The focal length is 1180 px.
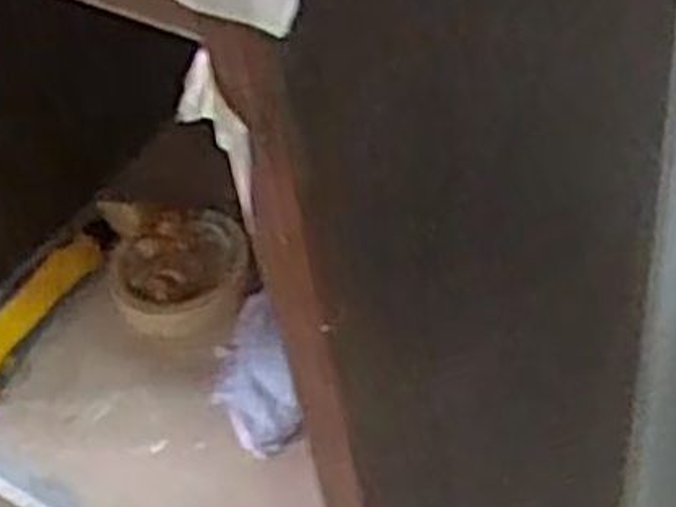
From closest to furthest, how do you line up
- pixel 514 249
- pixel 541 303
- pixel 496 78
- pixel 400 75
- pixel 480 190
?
1. pixel 400 75
2. pixel 496 78
3. pixel 480 190
4. pixel 514 249
5. pixel 541 303

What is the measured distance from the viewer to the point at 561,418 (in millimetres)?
843

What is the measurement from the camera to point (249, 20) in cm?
26.8

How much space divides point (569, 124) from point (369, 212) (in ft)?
0.374

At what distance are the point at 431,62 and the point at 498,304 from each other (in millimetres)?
250

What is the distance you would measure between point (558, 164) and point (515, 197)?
0.026m

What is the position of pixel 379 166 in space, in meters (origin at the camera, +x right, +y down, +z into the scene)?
(0.017, -0.035, 0.477)

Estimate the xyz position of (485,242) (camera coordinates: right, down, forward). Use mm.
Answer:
(74, -5, 588)

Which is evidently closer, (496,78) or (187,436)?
(496,78)

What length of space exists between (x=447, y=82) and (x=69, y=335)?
416 millimetres

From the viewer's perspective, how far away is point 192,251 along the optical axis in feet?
2.679

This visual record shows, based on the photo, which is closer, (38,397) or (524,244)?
(524,244)

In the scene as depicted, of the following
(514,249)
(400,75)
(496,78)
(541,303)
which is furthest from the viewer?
(541,303)

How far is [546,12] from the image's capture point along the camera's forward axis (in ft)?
1.511

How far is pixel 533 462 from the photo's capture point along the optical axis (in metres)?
0.869

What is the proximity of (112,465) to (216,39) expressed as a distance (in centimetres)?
51.1

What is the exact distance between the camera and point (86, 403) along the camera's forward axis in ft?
2.537

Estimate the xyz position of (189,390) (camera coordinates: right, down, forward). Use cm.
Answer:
(-9.7, 9.0, 77.3)

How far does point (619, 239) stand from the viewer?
0.696 meters

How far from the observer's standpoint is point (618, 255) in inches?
28.06

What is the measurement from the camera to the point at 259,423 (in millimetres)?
732

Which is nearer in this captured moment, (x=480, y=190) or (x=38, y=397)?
(x=480, y=190)

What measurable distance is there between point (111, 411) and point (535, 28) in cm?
42.8
